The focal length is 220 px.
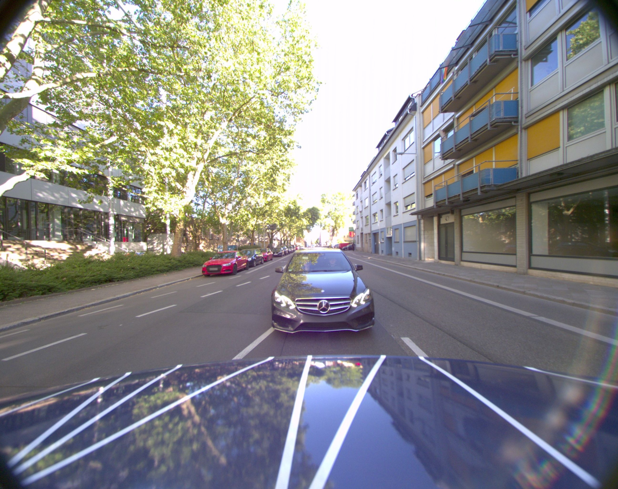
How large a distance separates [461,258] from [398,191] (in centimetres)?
1103

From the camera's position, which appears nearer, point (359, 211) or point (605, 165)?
point (605, 165)

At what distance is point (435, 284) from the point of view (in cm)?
894

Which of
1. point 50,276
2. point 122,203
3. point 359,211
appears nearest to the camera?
point 50,276

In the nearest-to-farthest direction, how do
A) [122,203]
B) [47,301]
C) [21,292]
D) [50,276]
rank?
[21,292] → [47,301] → [50,276] → [122,203]

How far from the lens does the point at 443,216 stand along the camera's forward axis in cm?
1454

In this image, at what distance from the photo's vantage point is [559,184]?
24.8ft

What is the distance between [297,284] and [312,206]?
5069cm

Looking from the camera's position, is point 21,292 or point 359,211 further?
point 359,211

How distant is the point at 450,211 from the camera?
1372 cm

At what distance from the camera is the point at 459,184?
35.0 ft

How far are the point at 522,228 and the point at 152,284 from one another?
16.6 meters

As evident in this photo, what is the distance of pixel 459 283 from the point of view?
30.4 ft

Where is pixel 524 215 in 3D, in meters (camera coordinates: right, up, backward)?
(8.76, 1.29, -8.87)

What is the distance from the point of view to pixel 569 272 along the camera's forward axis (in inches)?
293

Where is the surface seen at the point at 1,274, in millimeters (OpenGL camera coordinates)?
(-9065, -807, -6378)

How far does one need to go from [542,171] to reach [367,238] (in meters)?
27.3

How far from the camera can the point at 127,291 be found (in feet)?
28.7

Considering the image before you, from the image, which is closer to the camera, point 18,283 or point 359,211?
point 18,283

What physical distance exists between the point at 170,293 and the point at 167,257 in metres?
6.82

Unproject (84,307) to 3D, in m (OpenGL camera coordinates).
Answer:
(-6.83, -1.83, -6.57)

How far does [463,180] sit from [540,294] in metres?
5.96

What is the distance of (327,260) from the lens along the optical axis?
5312 mm
